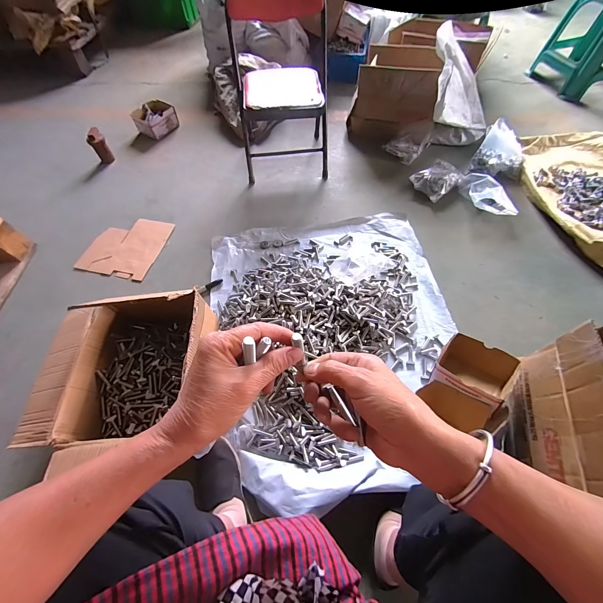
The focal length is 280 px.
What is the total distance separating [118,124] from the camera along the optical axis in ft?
4.587

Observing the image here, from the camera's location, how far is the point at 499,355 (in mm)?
666

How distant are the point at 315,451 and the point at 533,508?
0.520 m

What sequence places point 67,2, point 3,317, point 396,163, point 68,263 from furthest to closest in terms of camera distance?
1. point 67,2
2. point 396,163
3. point 68,263
4. point 3,317

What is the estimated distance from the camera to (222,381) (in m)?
0.211

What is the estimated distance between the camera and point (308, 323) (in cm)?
75.9

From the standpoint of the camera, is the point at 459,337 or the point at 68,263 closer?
the point at 459,337

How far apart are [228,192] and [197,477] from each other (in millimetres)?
982

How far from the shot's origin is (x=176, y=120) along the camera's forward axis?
55.01 inches

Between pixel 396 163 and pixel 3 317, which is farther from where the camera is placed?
pixel 396 163

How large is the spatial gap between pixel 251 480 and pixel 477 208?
111.9 cm

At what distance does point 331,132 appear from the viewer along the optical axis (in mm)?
1346

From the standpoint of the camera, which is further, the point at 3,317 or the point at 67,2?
the point at 67,2

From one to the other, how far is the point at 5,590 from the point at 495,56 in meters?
2.570

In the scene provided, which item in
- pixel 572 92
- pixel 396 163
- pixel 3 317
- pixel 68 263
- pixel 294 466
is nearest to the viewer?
pixel 294 466

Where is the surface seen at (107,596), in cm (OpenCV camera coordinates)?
(-15.1, 23.0, 21.8)

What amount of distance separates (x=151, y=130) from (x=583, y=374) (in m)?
1.758

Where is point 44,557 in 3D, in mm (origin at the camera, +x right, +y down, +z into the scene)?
(-161, 160, 175)

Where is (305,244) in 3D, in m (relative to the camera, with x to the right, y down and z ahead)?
(0.016, -0.199, 0.976)

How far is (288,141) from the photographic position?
1.316 metres

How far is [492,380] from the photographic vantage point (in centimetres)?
68.2

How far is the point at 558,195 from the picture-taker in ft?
3.419

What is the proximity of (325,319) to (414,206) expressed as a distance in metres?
0.617
